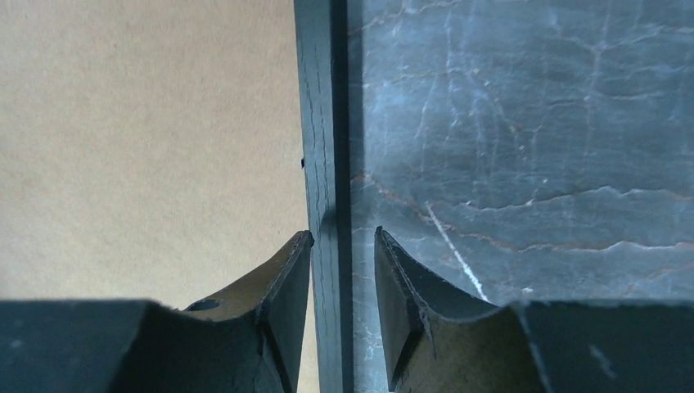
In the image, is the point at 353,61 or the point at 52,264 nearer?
the point at 353,61

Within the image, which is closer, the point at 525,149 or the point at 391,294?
the point at 391,294

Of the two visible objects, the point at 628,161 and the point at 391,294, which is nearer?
the point at 391,294

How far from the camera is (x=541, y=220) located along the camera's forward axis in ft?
0.443

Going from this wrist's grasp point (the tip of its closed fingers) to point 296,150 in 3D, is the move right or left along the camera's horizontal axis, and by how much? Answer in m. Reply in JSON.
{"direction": "left", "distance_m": 0.020}

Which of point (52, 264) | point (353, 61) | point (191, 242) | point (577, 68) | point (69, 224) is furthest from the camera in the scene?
point (52, 264)

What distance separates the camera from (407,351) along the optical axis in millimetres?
72

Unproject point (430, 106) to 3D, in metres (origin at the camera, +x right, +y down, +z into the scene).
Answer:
(0.033, -0.035, 0.136)

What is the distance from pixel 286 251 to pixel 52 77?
0.651ft

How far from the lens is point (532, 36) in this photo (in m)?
0.115

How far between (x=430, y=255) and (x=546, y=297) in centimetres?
4.9

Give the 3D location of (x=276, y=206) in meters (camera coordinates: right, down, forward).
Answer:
(-0.034, 0.004, 0.173)

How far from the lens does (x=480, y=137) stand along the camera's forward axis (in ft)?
0.436

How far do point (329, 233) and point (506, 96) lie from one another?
0.302ft

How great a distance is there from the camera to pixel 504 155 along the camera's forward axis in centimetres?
13.2

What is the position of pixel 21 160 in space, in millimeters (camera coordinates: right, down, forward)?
(-232, -27, 251)

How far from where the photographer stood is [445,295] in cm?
8.0

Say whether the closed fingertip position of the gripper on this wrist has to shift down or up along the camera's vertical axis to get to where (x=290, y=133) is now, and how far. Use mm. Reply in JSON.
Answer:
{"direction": "up", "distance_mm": 45}

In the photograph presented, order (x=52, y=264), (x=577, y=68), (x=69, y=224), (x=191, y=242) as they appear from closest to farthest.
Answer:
1. (x=577, y=68)
2. (x=191, y=242)
3. (x=69, y=224)
4. (x=52, y=264)

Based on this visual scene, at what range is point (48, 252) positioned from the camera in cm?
28.2

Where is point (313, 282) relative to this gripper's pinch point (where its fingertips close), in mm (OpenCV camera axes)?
(-14, 26, 31)

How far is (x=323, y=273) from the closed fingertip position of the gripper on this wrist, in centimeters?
3.4

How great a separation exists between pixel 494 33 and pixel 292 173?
0.318 ft

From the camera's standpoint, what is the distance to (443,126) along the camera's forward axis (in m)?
0.137

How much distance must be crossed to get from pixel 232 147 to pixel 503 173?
12.2 centimetres

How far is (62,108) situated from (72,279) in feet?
0.480

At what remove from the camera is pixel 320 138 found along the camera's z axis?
149 millimetres
